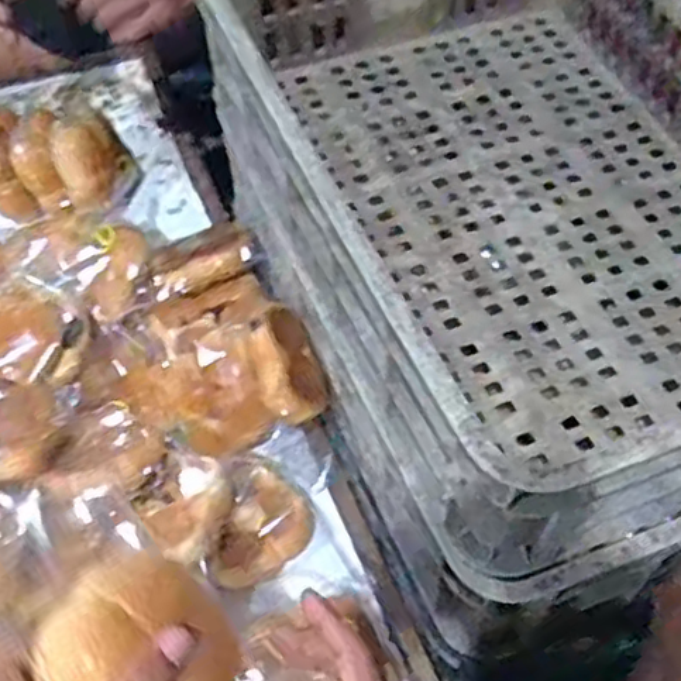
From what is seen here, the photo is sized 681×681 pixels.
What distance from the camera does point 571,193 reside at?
0.81 meters

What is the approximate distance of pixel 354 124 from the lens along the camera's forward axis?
87.7 centimetres

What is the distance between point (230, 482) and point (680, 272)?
1.384ft

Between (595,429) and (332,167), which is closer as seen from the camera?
(595,429)

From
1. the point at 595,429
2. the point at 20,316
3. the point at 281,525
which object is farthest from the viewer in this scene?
the point at 20,316

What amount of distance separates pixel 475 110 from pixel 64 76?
55.4 centimetres

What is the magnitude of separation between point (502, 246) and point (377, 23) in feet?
0.92

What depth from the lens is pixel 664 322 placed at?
2.358ft

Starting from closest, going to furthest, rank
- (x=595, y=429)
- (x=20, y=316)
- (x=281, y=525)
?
(x=595, y=429) → (x=281, y=525) → (x=20, y=316)

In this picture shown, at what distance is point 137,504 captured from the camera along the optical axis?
2.407 ft

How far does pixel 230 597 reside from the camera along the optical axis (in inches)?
28.12

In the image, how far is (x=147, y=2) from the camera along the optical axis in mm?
844

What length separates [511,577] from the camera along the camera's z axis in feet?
1.91

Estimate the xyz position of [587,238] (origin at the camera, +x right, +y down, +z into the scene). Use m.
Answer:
(0.219, -0.088, 0.784)

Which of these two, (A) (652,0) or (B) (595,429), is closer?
(B) (595,429)

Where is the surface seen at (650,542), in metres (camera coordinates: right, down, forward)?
(0.215, 0.140, 0.593)

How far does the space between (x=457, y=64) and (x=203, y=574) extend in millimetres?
568

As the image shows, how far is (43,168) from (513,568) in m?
0.67

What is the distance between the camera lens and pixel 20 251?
92.0cm

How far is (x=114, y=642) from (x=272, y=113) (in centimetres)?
40.7

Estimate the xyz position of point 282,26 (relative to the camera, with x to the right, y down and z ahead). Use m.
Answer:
(-0.054, -0.300, 0.890)

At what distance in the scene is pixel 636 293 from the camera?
0.74 meters
